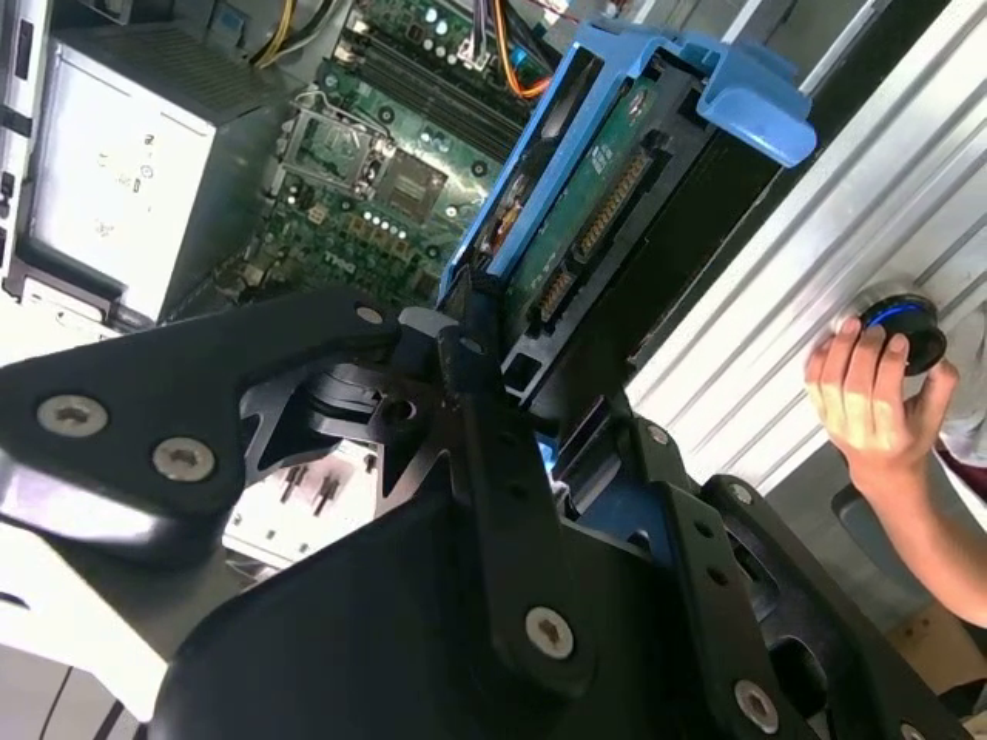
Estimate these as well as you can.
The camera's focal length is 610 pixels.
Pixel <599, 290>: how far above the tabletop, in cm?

35.4 cm

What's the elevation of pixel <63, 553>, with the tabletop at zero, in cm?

43.3 cm

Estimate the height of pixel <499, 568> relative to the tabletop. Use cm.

42.7 cm

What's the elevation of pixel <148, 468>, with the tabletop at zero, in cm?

42.6 cm

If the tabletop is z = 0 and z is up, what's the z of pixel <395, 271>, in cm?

2.0 cm

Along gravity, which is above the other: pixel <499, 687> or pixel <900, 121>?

pixel <499, 687>

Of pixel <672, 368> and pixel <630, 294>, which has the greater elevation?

pixel <630, 294>

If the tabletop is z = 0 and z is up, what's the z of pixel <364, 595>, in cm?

43.0 cm

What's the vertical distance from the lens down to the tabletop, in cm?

47.2 cm

